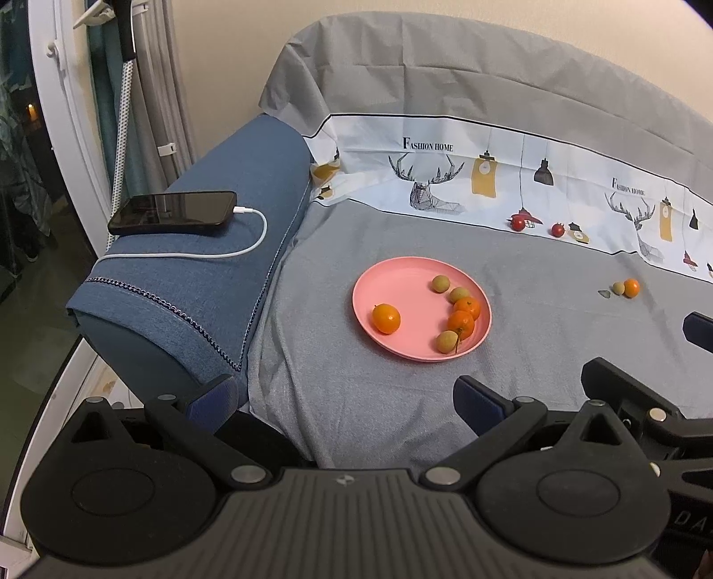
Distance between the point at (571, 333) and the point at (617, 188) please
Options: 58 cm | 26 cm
58 cm
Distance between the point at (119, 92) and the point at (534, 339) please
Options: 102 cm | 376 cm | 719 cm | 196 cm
102 cm
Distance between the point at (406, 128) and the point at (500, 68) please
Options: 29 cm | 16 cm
29 cm
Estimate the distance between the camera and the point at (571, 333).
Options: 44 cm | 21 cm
44 cm
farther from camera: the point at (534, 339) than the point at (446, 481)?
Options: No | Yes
Yes
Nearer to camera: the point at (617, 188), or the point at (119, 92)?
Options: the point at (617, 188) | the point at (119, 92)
the point at (119, 92)
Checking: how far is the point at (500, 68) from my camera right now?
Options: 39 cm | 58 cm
58 cm
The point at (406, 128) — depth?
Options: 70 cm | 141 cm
70 cm
